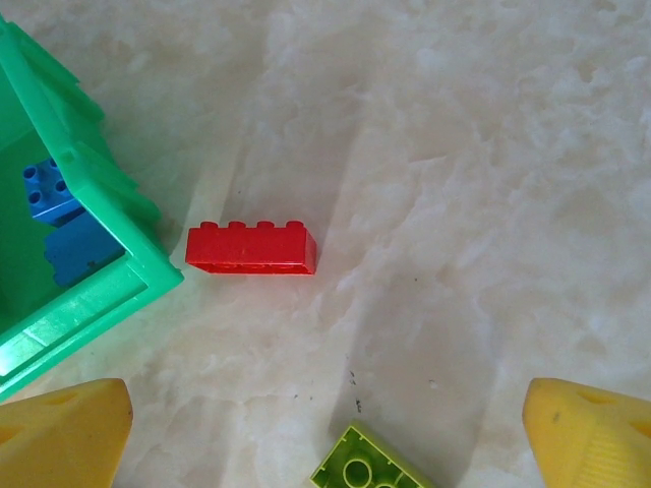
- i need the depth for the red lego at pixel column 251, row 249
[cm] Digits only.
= 20.4
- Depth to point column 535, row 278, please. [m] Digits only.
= 0.211
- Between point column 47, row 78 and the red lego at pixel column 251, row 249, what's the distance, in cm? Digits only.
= 14.6
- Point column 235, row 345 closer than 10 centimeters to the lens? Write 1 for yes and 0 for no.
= 0
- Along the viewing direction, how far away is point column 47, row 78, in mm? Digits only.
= 213
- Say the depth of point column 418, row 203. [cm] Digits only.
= 23.0
